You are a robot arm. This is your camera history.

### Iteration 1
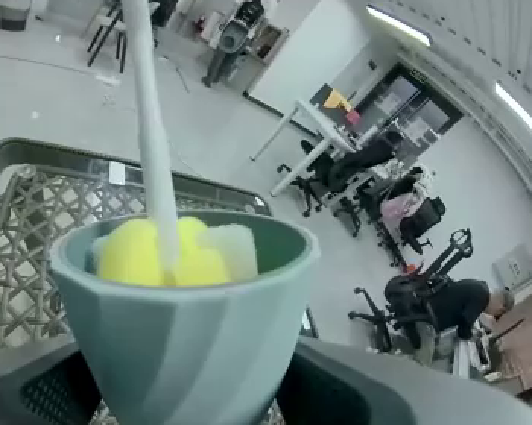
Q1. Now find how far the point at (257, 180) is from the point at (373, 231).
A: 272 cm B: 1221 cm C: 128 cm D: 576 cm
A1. A


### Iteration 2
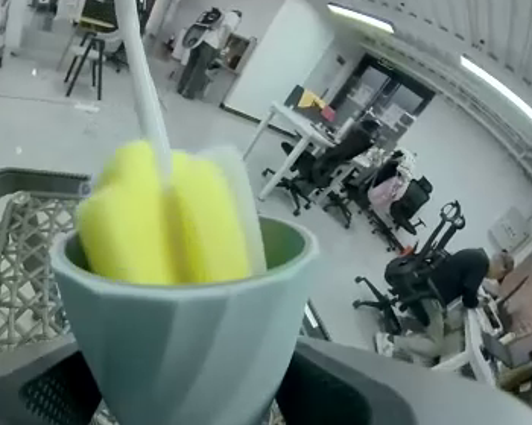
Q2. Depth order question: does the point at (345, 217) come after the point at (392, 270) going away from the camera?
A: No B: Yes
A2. B

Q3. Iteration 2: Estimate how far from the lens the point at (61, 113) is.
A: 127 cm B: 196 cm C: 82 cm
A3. A

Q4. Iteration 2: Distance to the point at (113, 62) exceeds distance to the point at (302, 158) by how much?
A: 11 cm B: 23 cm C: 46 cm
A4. C

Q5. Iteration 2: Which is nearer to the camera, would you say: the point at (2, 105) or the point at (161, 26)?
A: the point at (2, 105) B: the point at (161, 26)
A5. A

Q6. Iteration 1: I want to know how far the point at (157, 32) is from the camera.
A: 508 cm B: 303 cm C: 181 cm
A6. B

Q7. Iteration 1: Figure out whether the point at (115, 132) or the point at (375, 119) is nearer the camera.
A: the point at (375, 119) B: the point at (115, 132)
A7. B

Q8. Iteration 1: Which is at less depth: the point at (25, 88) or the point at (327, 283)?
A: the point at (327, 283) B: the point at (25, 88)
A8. B

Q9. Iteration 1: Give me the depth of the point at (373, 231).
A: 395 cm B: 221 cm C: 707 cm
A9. A

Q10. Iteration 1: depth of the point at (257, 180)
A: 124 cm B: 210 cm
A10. B

